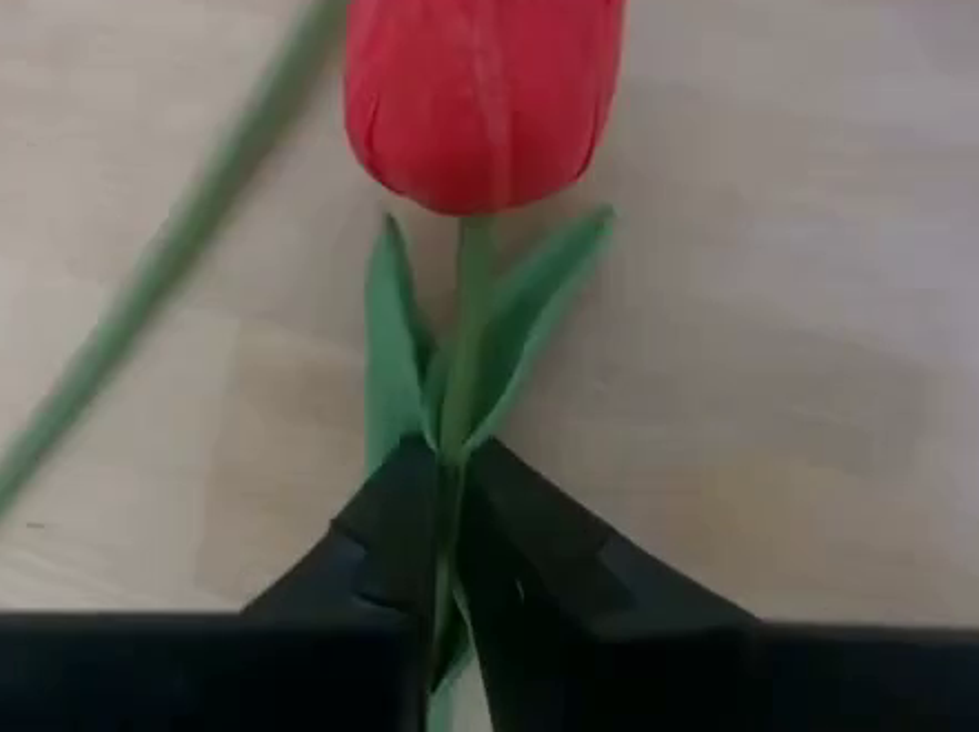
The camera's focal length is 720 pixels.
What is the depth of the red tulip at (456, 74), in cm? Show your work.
Physical size ≈ 3.1 cm
Opposite edges: (347, 74), (616, 74)
Size in pixels = 616 - 347 = 269 px
Depth = focal length · physical size / size in pixels = 720 · 3.1 / 269 = 8.3 cm
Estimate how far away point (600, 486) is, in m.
0.112
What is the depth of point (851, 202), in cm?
10.1
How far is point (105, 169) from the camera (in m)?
0.118
